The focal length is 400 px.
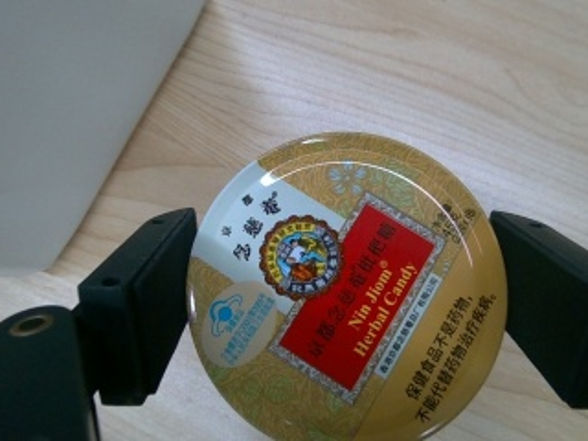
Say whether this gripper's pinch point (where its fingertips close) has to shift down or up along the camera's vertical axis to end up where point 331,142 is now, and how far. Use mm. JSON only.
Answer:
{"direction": "up", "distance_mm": 22}

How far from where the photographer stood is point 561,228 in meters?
0.164

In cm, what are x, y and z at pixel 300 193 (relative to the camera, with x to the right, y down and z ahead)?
(0.1, -0.5, 7.7)

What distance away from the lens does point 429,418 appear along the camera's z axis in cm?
7.3

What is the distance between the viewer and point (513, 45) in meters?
0.179

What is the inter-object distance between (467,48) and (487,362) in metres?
0.157

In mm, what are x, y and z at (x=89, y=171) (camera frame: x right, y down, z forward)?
(-83, -20, 164)

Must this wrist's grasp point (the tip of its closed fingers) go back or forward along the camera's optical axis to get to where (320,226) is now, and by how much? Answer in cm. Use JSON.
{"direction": "back", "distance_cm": 3.5}

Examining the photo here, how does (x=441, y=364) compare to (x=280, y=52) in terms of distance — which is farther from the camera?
(x=280, y=52)

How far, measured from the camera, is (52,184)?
14.8 centimetres

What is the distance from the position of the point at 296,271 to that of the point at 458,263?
31 mm

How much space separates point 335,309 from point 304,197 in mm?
22

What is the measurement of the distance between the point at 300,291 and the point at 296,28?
15.3 centimetres

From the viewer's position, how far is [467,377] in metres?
0.073

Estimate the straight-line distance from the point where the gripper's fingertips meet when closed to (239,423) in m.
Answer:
0.098

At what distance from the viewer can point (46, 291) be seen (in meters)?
0.178

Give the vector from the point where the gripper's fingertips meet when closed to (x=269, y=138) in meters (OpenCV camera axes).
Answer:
(-0.024, -0.043, 0.068)

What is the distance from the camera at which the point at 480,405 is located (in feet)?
0.511

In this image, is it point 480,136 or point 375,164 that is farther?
point 480,136

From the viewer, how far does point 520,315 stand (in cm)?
8.1

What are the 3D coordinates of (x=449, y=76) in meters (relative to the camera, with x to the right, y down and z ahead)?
(0.071, -0.066, 0.179)

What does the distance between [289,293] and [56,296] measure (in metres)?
0.146

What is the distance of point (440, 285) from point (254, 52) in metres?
0.153

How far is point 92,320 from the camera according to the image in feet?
0.218
